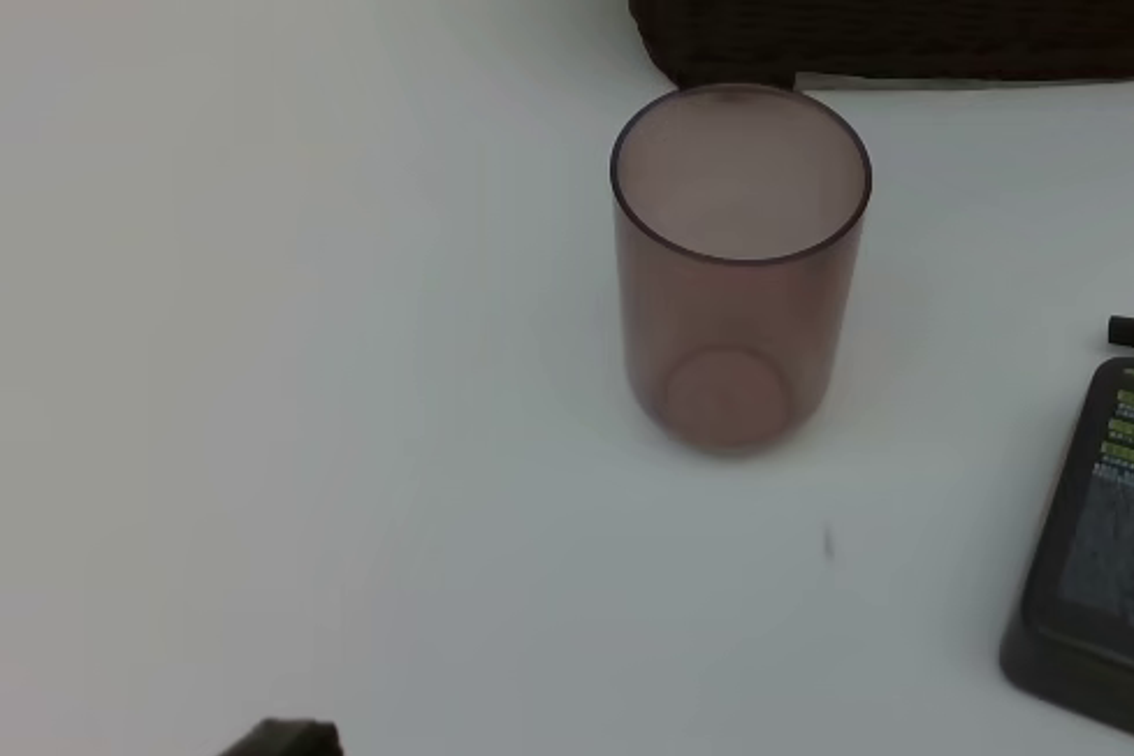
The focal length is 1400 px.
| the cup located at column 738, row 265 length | 111 mm. |
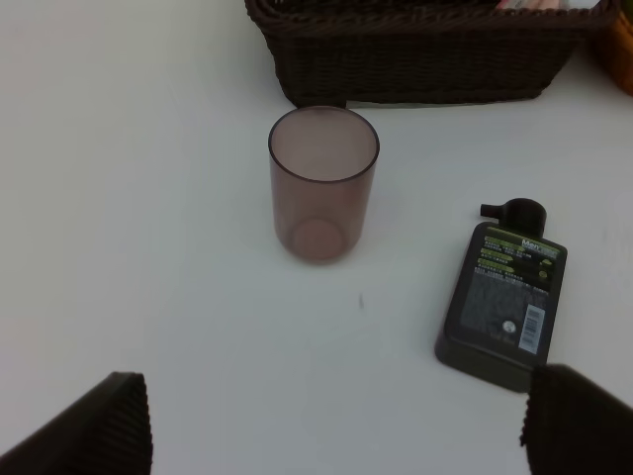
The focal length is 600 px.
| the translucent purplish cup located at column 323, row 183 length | 109 mm. |
